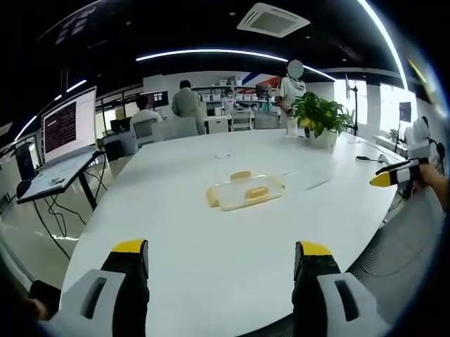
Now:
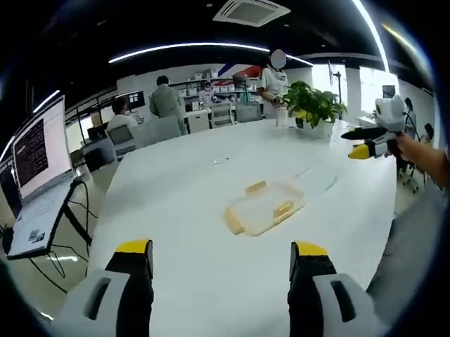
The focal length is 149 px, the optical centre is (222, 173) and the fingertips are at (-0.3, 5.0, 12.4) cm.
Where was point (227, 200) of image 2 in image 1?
[213, 182]
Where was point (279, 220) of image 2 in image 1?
[252, 202]
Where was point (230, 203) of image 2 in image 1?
[215, 184]
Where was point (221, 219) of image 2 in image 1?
[204, 196]
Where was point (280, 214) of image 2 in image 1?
[253, 197]
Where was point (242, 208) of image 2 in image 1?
[222, 189]
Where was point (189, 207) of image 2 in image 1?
[183, 186]
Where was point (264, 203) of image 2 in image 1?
[242, 187]
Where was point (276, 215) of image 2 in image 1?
[248, 196]
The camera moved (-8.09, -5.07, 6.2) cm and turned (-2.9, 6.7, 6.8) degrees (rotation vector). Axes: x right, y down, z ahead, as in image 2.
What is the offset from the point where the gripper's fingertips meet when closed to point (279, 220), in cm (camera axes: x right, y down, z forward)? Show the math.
Match in image 1: (252, 202)
Lens distortion: too large to triangulate
Depth by eye ≈ 27.9 cm
Right of the camera ≈ 11.6 cm
Down from the camera ≈ 9.5 cm
Offset = (right, down, depth) − fingertips = (11.6, 9.5, 27.9) − (-0.3, 5.0, 12.4) = (11.9, 4.5, 15.5) cm
Between the fingers? no
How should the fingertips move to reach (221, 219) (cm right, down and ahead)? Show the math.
Match in image 1: (204, 196)
Lens distortion: small
Without the rotation = (204, 196) rotated by (2.9, -6.7, -6.8) degrees = (189, 192)
Shift in x = 189 − 221 = -32 px
Pixels from centre = 189 − 222 = -33 px
Depth = (focal length × move right − pixels from centre × move ahead) ÷ shift = (149 × (-8.09) − (-33) × 6.2) ÷ (-32) = (-1205.41 − (-204.6)) ÷ (-32) = -1000.81 ÷ (-32) = 31.3 cm
Right of the camera ≈ -0.2 cm
Down from the camera ≈ 9.9 cm
Offset = (right, down, depth) − fingertips = (-0.2, 9.9, 31.3) − (-0.3, 5.0, 12.4) = (0.1, 4.9, 18.9) cm
Between the fingers? no
